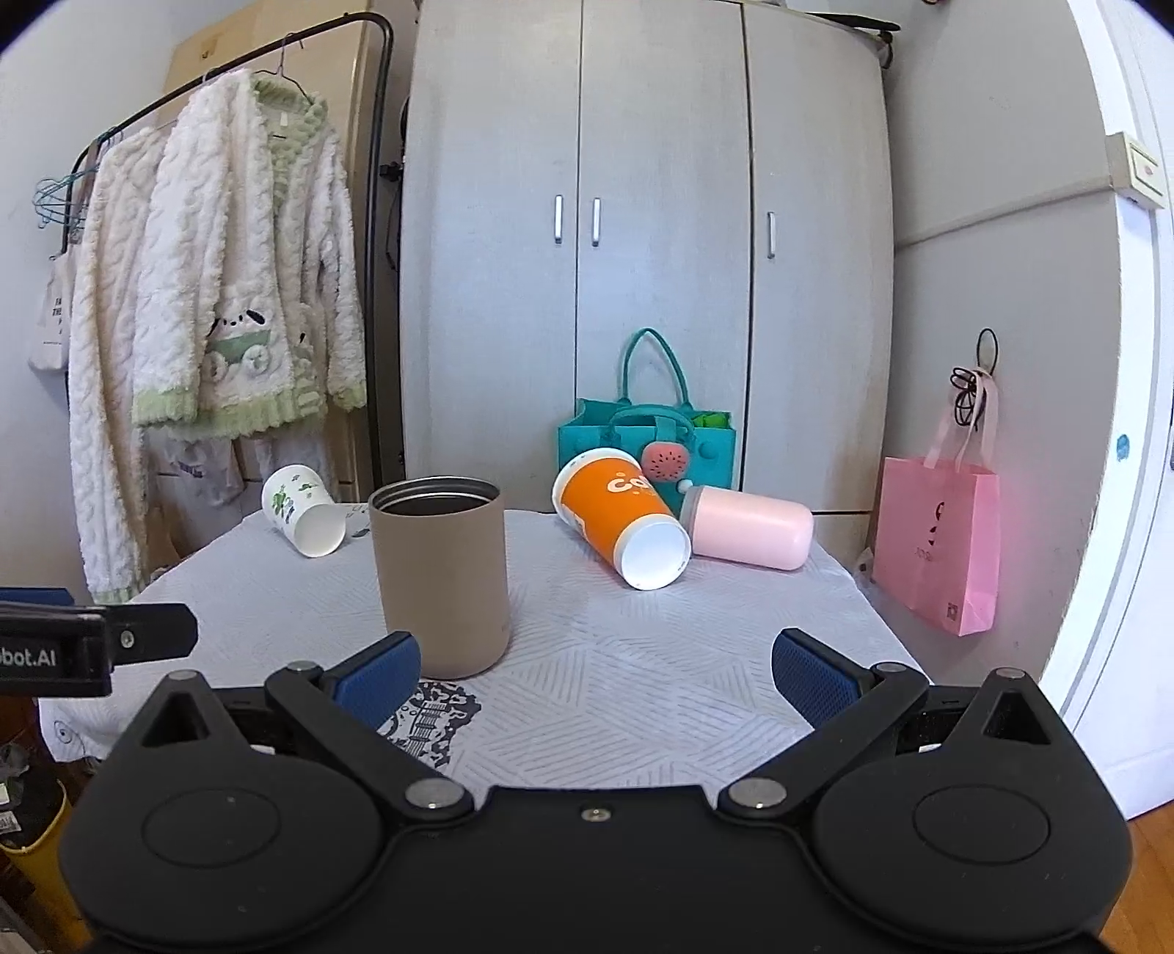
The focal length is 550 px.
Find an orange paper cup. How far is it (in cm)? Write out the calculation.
Position in the image: (605, 498)
Opposite edges: (594, 548), (654, 489)
Apparent size = √((654 − 594)² + (548 − 489)²) = 84 px
True size ≈ 6.8 cm
Depth = focal length × true size ÷ apparent size = 550 × 6.8 ÷ 84 = 44.5 cm
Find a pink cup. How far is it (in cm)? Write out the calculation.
Position in the image: (743, 528)
Opposite edges: (740, 562), (752, 494)
Apparent size = √((752 − 740)² + (562 − 494)²) = 69 px
True size ≈ 5.8 cm
Depth = focal length × true size ÷ apparent size = 550 × 5.8 ÷ 69 = 46.2 cm
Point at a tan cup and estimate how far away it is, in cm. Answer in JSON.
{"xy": [438, 531], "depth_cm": 26.1}
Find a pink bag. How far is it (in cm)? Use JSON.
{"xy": [939, 511], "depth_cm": 79.5}
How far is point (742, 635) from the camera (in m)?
0.35
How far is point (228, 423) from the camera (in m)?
0.69
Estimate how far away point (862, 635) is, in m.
0.35
